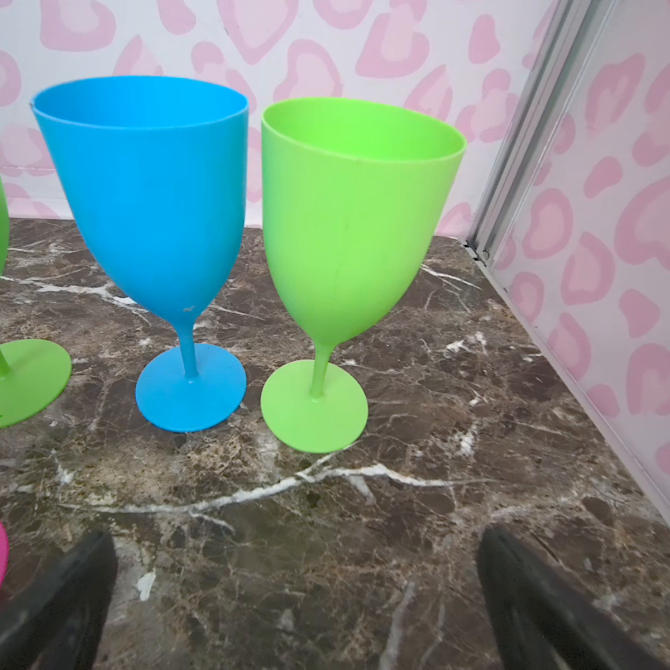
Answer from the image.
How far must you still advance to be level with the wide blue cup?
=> 8.0 cm.
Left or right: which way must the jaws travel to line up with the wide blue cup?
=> Left.
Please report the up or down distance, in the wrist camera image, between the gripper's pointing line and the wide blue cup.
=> Up: 8.7 cm.
